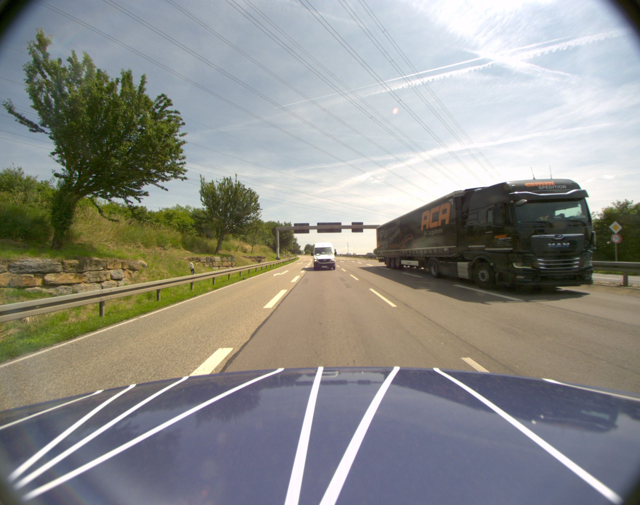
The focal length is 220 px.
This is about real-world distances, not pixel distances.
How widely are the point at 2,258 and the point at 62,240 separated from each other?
63.3 inches

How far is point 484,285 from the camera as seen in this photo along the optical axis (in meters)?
8.12

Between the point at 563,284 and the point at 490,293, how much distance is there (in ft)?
5.90

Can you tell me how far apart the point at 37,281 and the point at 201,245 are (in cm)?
1463

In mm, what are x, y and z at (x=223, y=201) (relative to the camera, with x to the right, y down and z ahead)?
(-8201, -4464, 18883)

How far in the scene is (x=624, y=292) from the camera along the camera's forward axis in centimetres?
683

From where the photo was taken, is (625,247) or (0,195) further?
(625,247)

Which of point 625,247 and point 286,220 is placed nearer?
point 625,247

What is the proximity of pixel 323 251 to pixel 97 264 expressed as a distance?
16767 millimetres

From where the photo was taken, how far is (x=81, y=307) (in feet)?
17.6

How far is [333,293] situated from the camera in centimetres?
917

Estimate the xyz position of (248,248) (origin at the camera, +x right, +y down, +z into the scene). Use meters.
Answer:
(-11.04, -0.93, 34.21)

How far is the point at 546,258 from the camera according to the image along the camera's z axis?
6.68 metres

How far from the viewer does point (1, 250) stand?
6814 mm

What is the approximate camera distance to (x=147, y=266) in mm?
11455

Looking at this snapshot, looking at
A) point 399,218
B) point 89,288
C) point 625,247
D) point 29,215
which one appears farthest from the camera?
point 625,247

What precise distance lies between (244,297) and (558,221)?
11038mm

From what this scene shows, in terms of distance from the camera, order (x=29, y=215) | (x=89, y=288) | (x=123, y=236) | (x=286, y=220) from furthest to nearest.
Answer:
(x=286, y=220) > (x=123, y=236) > (x=29, y=215) > (x=89, y=288)

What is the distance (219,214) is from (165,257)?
5736 mm

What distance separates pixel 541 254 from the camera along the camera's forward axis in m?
6.69

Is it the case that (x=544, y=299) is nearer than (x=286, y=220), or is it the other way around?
(x=544, y=299)

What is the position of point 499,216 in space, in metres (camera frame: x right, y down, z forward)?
(5.65, -1.23, 7.12)

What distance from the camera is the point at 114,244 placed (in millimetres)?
11513
